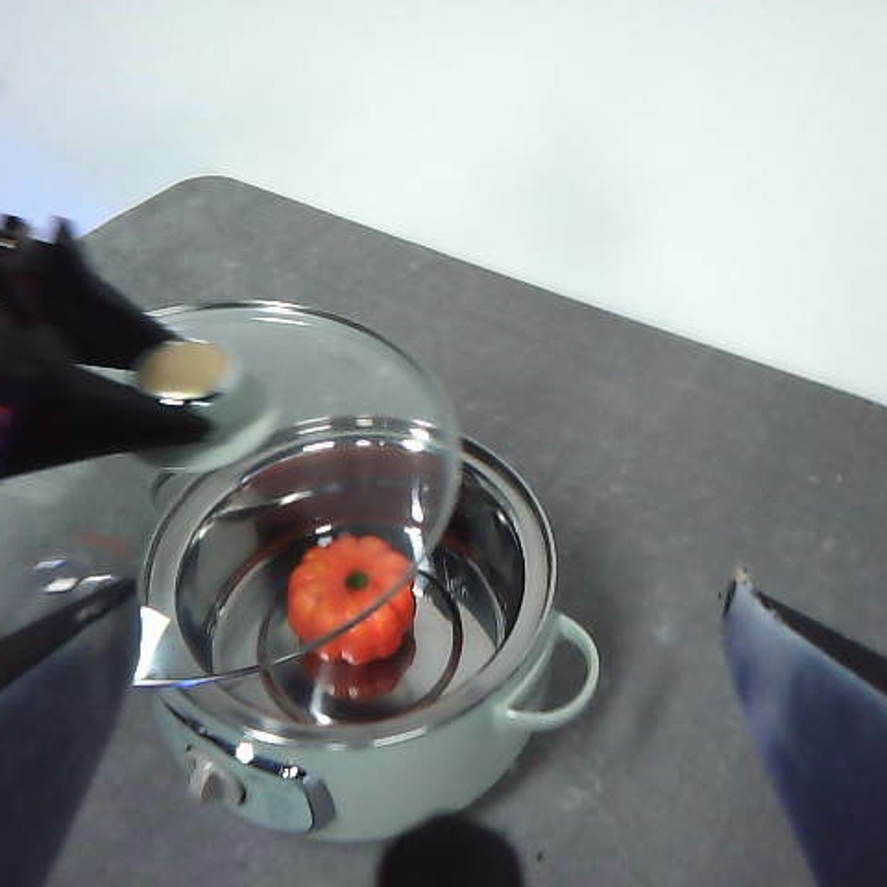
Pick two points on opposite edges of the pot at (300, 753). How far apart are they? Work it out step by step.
Actual span ≈ 23.4 cm
Edge pixels: (311, 451), (416, 823)
Span in the image = √((416 - 311)² + (823 - 451)²) = 387 px
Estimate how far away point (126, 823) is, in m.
0.507
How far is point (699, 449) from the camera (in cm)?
73.7
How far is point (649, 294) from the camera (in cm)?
85.5
